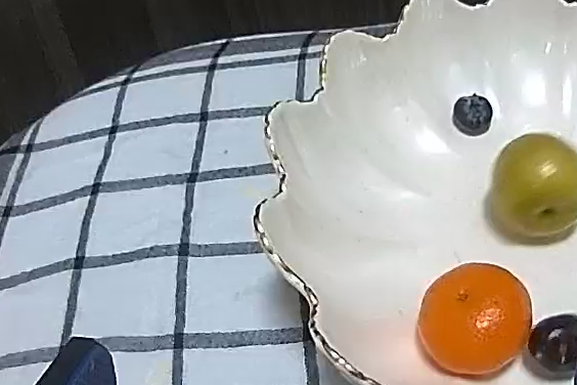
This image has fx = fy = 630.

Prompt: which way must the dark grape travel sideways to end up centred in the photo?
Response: Left.

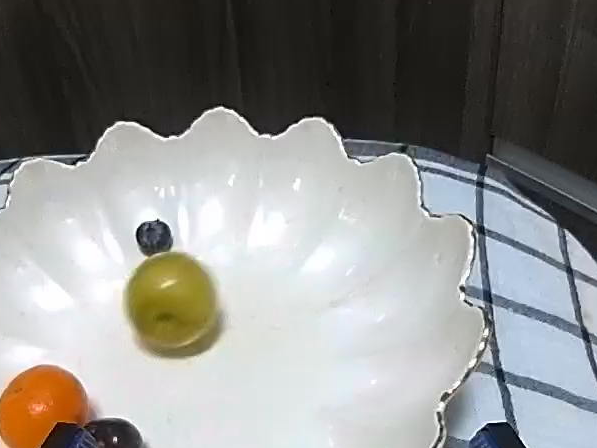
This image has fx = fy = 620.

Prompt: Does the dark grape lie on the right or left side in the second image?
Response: Left.

